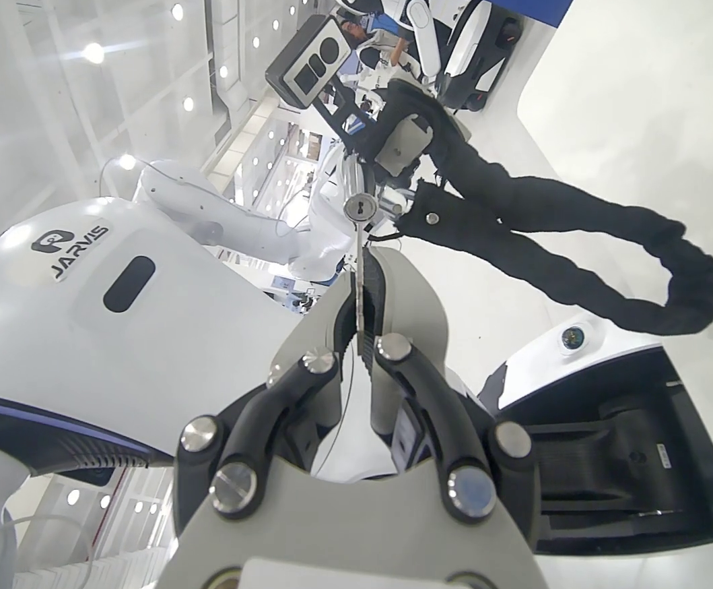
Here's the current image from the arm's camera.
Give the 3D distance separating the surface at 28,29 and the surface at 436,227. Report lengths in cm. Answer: 401.7 cm
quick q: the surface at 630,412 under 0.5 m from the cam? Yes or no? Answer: no
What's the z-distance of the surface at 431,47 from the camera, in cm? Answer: 182.5 cm
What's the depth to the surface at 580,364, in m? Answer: 0.664 m
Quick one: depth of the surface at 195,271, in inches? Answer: 15.6 in
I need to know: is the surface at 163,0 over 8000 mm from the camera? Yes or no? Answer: no
